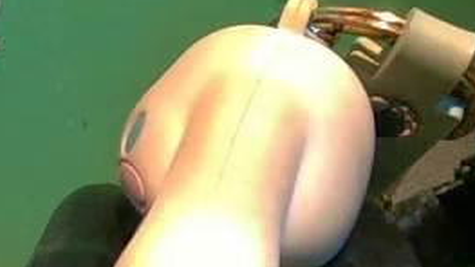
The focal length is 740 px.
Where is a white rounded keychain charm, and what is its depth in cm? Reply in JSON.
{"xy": [244, 204], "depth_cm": 6.9}
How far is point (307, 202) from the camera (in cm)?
7.3
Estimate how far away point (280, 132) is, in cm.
7.2
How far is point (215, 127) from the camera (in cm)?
7.3
